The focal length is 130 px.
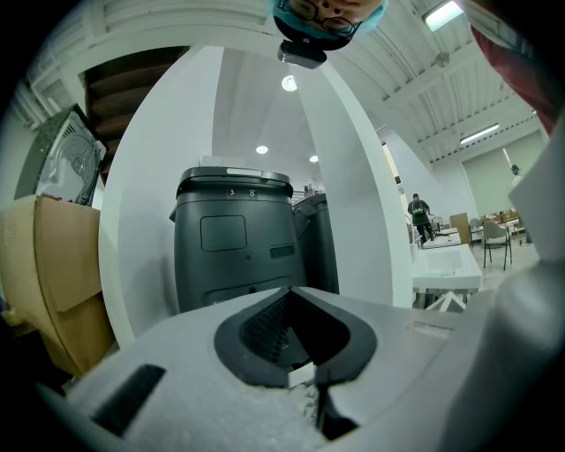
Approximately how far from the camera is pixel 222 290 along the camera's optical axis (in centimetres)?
38.6

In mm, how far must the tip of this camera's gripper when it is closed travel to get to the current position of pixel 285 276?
418

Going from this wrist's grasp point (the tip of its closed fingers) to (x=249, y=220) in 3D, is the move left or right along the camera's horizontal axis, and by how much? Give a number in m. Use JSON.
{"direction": "left", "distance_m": 0.139}

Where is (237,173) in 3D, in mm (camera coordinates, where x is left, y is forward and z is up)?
(166, 437, 179)

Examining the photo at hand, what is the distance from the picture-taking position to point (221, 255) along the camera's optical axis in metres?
0.410

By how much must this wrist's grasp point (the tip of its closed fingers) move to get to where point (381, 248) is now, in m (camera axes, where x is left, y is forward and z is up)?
(-0.283, 0.240, -0.020)

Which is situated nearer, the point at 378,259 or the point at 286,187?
the point at 378,259

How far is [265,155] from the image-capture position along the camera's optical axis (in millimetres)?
5448

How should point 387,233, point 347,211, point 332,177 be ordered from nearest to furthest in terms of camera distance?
point 387,233 → point 347,211 → point 332,177

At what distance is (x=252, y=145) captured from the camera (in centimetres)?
481.9

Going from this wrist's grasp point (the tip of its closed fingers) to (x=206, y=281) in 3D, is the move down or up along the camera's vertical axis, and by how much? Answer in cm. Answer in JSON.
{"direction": "down", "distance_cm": 12.9}

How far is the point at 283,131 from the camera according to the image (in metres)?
4.451

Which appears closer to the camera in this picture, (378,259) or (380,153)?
(378,259)

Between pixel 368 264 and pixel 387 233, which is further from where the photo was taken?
pixel 368 264

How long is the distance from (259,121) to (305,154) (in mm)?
2539

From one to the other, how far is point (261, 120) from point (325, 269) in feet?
16.718

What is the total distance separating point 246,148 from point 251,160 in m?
0.668

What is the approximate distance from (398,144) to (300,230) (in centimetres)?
609.8

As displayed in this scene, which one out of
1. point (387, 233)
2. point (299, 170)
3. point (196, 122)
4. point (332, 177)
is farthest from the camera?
point (299, 170)

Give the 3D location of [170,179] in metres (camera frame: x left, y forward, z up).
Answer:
(0.624, 0.576, 0.244)

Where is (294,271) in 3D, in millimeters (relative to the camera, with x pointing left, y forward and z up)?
(-37, 532, -195)

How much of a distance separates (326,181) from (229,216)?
446mm

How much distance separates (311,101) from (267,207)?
2.479 ft

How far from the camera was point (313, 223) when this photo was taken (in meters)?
0.836

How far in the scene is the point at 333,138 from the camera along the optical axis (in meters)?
0.524

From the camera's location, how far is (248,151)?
16.709 ft

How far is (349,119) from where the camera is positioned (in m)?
0.425
